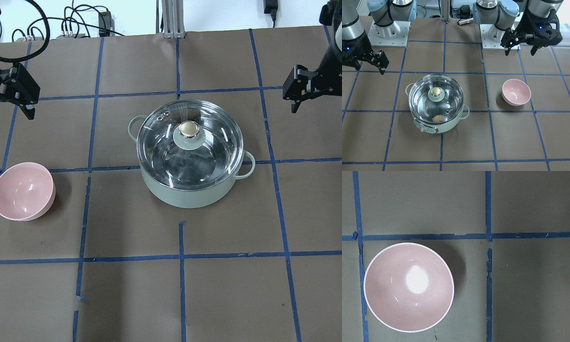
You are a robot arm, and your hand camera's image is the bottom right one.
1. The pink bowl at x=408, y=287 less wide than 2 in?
no
